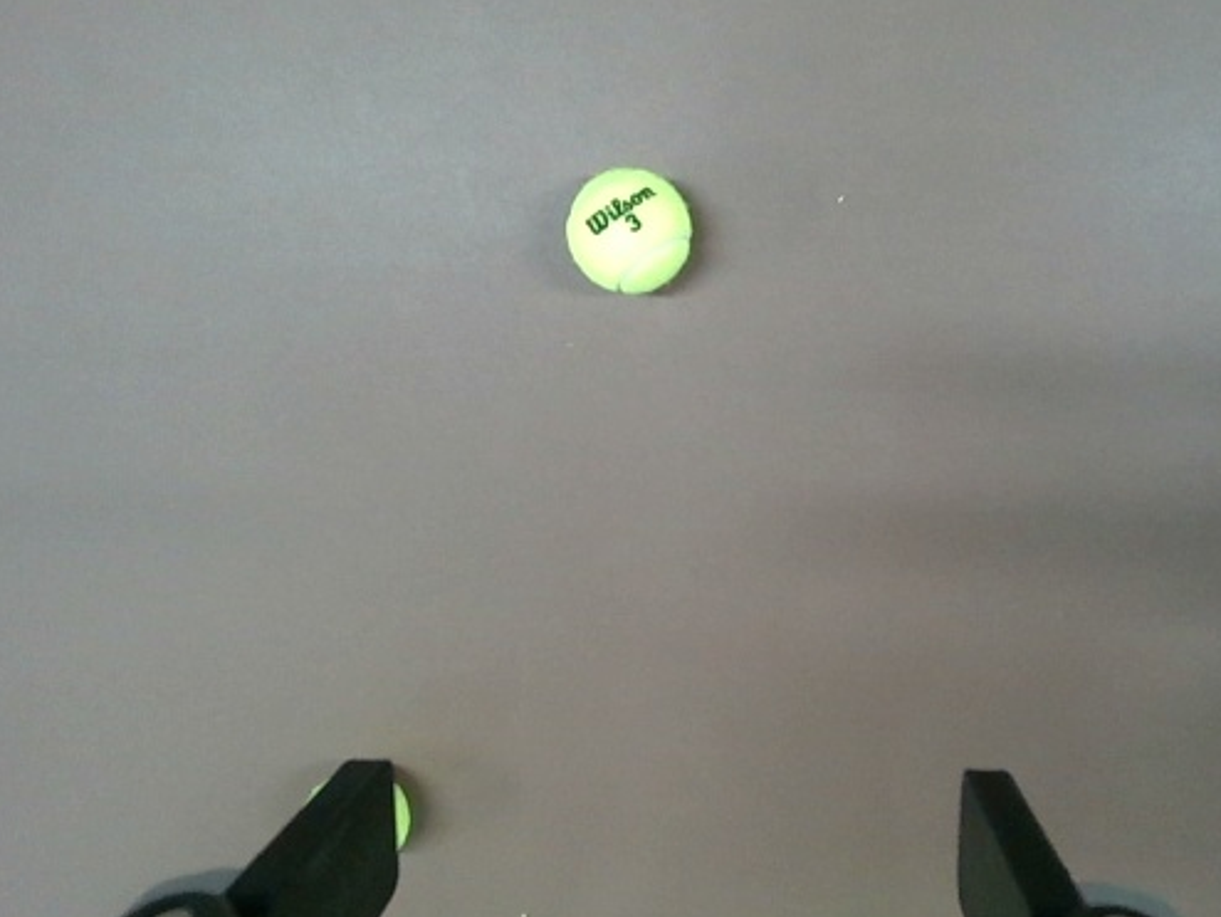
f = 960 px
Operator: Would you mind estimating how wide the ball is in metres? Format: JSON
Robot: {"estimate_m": 0.070}
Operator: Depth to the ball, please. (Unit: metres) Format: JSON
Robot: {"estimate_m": 0.511}
